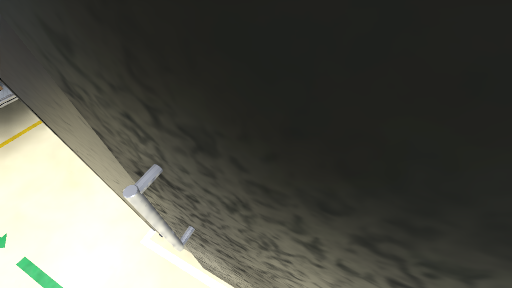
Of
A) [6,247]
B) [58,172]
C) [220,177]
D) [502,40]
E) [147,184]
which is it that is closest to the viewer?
[502,40]

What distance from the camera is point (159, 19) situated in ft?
0.377

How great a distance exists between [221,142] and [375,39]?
0.125m

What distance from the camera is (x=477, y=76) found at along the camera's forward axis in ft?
0.232

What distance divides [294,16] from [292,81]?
2.8 centimetres

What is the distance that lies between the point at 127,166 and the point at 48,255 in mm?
1482

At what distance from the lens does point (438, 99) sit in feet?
0.265

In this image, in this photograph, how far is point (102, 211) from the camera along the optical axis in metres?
1.444

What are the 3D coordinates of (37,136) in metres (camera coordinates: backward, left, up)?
(-1.817, 1.852, 0.064)

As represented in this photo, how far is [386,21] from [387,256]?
18.4 cm

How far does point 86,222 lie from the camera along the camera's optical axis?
1395 mm

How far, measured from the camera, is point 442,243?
0.136m

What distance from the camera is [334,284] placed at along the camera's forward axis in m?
0.298

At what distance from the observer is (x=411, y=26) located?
0.228ft

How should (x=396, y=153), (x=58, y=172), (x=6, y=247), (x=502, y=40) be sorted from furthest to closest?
1. (x=58, y=172)
2. (x=6, y=247)
3. (x=396, y=153)
4. (x=502, y=40)

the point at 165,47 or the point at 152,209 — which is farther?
the point at 152,209

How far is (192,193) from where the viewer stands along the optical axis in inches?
12.07

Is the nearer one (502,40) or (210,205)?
(502,40)

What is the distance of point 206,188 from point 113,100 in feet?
0.450

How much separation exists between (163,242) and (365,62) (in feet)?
5.067

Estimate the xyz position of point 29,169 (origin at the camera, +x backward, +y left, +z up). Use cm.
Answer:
(-161.7, 170.9, -19.2)

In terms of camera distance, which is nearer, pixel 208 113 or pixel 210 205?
pixel 208 113

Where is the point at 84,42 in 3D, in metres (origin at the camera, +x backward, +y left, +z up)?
(-0.164, 0.131, 0.077)
